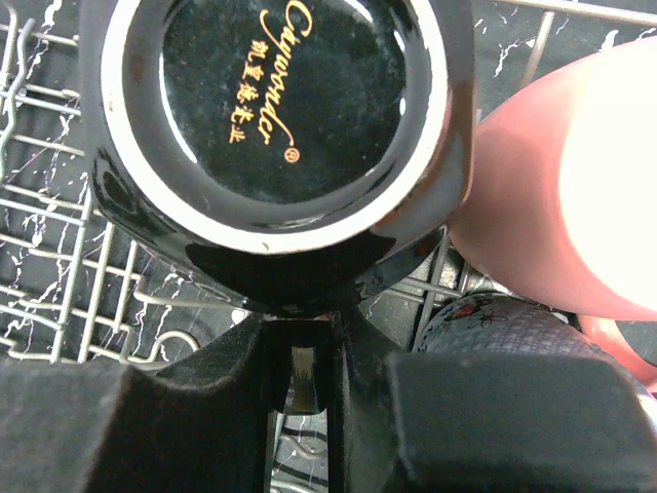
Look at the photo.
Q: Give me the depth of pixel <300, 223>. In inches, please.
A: 2.8
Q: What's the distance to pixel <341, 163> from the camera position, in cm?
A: 7.1
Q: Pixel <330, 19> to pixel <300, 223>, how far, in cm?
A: 3.4
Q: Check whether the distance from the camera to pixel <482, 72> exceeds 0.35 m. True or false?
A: False
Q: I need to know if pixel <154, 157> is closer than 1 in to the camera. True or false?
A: False
